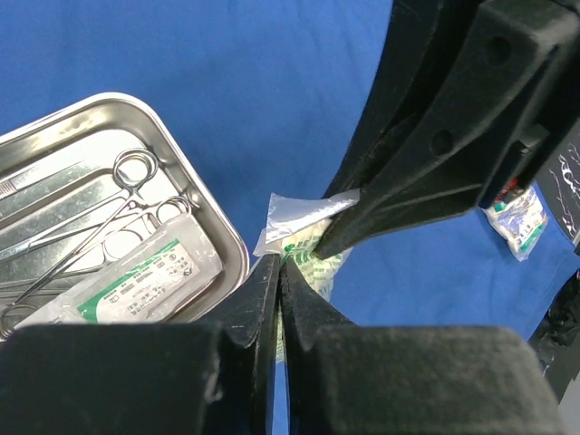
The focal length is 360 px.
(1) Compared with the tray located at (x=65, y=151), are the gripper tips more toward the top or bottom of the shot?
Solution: The gripper tips are closer to the bottom edge than the tray located at (x=65, y=151).
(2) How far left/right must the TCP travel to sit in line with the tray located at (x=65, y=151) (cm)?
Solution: My estimate is 15.1 cm left.
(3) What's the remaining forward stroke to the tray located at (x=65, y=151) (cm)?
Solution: About 11.2 cm, forward only.
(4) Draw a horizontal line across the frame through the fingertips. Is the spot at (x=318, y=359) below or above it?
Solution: In the frame, the spot at (x=318, y=359) is below the fingertips.
